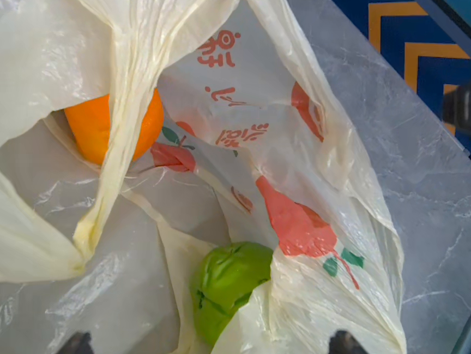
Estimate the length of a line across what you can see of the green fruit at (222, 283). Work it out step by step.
Actual span ≈ 6.2 cm
Edge pixels: (194, 318), (257, 244)
Span in the image = √((257 − 194)² + (318 − 244)²) = 97 px
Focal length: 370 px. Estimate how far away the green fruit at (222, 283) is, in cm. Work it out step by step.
Distance from the camera = focal length × actual span ÷ span in the image = 370 × 6.2 ÷ 97 = 23.6 cm
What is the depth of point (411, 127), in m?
0.476
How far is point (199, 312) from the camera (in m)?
0.241
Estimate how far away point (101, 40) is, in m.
0.157
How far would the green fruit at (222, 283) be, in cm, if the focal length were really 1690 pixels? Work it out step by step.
Distance from the camera = focal length × actual span ÷ span in the image = 1690 × 6.2 ÷ 97 = 108.0 cm
